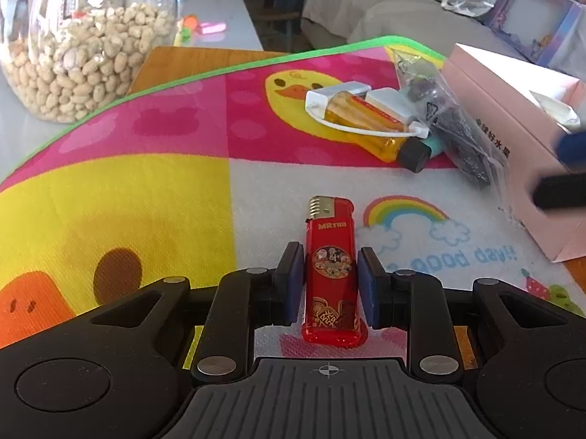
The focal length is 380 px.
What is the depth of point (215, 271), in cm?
15.2
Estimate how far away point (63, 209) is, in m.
0.16
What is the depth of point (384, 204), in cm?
21.5
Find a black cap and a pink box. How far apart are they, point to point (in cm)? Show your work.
Black cap: at (414, 156), depth ≈ 24.3 cm
Pink box: at (492, 86), depth ≈ 26.4 cm
Difference across the image ≈ 8.7 cm
Depth difference = 26.4 − 24.3 = 2.1 cm
Straight-line distance = √(difference across the image² + depth difference²) = √(8.7² + 2.1²) = 8.9 cm
